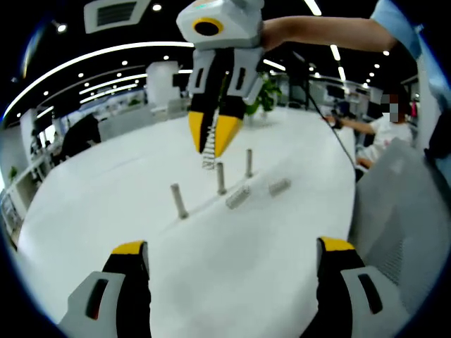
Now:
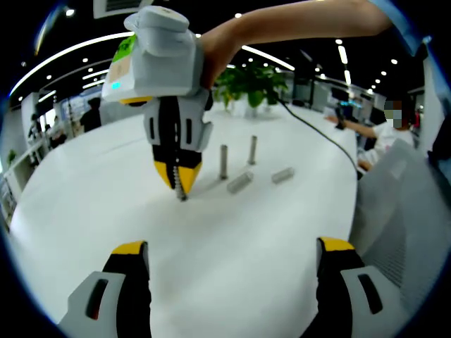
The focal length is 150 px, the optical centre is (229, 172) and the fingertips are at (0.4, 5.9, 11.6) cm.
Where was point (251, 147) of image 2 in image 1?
[248, 160]
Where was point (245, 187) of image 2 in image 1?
[243, 201]
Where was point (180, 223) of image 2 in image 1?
[181, 239]
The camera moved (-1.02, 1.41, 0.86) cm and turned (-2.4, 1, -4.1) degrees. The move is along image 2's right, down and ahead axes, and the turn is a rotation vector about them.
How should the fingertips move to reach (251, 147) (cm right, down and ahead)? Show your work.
Same point in image 1: (248, 160)
Lens distortion: small
Corrected for the turn = (248, 160) rotated by (2.4, -1, 4.1) degrees = (246, 155)
Shift in y = 155 - 147 = 8 px, too small to triangulate
Depth ≈ 28.5 cm
Right of the camera ≈ 4.3 cm
Down from the camera ≈ -4.9 cm
Offset = (right, down, depth) - fingertips = (4.3, -4.9, 28.5) - (0.4, 5.9, 11.6) = (3.9, -10.8, 16.9) cm
Would the fingertips close on that exact spot? no
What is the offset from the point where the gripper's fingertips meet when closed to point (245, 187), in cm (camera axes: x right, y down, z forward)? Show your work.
Same point in image 1: (243, 201)
Lens distortion: small
Corrected for the turn = (243, 201) rotated by (2.4, -1, 4.1) degrees = (238, 195)
Shift in y = 195 - 187 = 8 px, too small to triangulate
Depth ≈ 23.7 cm
Right of the camera = (x - centre x) × depth / focal length = (245 - 229) × 23.7 / 150 = 2.5 cm
Down from the camera = (y - centre y) × depth / focal length = (187 - 172) × 23.7 / 150 = 2.4 cm
Offset = (right, down, depth) - fingertips = (2.5, 2.4, 23.7) - (0.4, 5.9, 11.6) = (2.1, -3.5, 12.1) cm
Would the fingertips close on that exact spot? no
